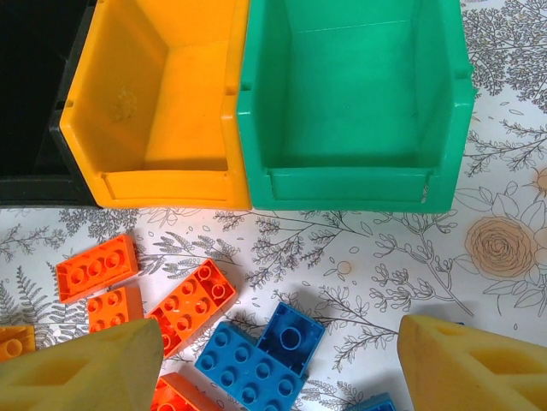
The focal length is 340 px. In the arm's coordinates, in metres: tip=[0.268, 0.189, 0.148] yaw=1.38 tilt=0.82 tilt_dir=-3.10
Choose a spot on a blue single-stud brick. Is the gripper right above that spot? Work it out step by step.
Blue single-stud brick: at (291, 337)
Going straight down, the gripper lands at: (330, 328)
Error right in the picture ~ -0.022 m
Error up in the picture ~ -0.004 m
Picture right, in the arm's axes = (cos(yaw), sin(yaw)) = (cos(1.38), sin(1.38)) = (0.190, 0.982)
Picture up, in the arm's axes = (-sin(yaw), cos(yaw)) = (-0.982, 0.190)
Move = error right * picture right + error up * picture up = -0.022 * (0.190, 0.982) + (-0.004) * (-0.982, 0.190) = (0.000, -0.022) m
Goal = tip + move = (0.268, 0.189) + (0.000, -0.022) = (0.268, 0.167) m
Distance to move = sqrt(0.000**2 + (-0.022)**2) = 0.022 m
Lined up (within 0.02 m)? 0.022 >= 0.02, so no
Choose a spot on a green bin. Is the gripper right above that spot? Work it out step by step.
Green bin: at (357, 93)
Going straight down, the gripper lands at: (330, 328)
Error right in the picture ~ 0.035 m
Error up in the picture ~ 0.170 m
Picture right, in the arm's axes = (cos(yaw), sin(yaw)) = (cos(1.38), sin(1.38)) = (0.190, 0.982)
Picture up, in the arm's axes = (-sin(yaw), cos(yaw)) = (-0.982, 0.190)
Move = error right * picture right + error up * picture up = 0.035 * (0.190, 0.982) + 0.170 * (-0.982, 0.190) = (-0.160, 0.067) m
Goal = tip + move = (0.268, 0.189) + (-0.160, 0.067) = (0.108, 0.256) m
Distance to move = sqrt((-0.160)**2 + 0.067**2) = 0.173 m
Lined up (within 0.02 m)? 0.173 >= 0.02, so no
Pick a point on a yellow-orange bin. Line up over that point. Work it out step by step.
Yellow-orange bin: at (149, 123)
Going straight down, the gripper lands at: (330, 328)
Error right in the picture ~ -0.142 m
Error up in the picture ~ 0.170 m
Picture right, in the arm's axes = (cos(yaw), sin(yaw)) = (cos(1.38), sin(1.38)) = (0.190, 0.982)
Picture up, in the arm's axes = (-sin(yaw), cos(yaw)) = (-0.982, 0.190)
Move = error right * picture right + error up * picture up = -0.142 * (0.190, 0.982) + 0.170 * (-0.982, 0.190) = (-0.194, -0.107) m
Goal = tip + move = (0.268, 0.189) + (-0.194, -0.107) = (0.074, 0.082) m
Distance to move = sqrt((-0.194)**2 + (-0.107)**2) = 0.222 m
Lined up before the move (within 0.02 m)? 0.222 >= 0.02, so no
